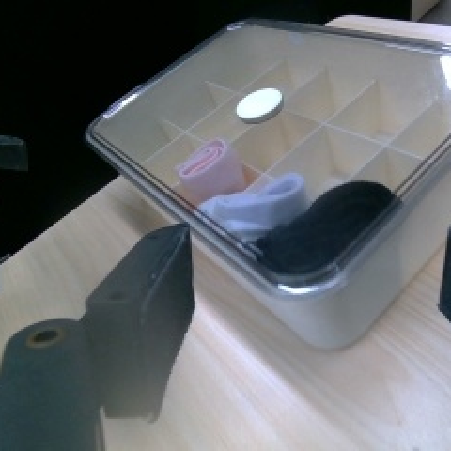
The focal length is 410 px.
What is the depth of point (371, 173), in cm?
27.0
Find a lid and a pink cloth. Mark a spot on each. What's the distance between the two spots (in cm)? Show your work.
Lid: pixel (286, 138), depth ≈ 36.1 cm
Pink cloth: pixel (211, 170), depth ≈ 26.5 cm
Gap across the image ≈ 6.5 cm
Depth gap = 36.1 - 26.5 = 9.6 cm
Total distance = sqrt(gap across the image^2 + depth gap^2) = sqrt(6.5^2 + 9.6^2) = 11.6 cm
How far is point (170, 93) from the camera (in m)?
0.394
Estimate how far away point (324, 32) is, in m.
0.341
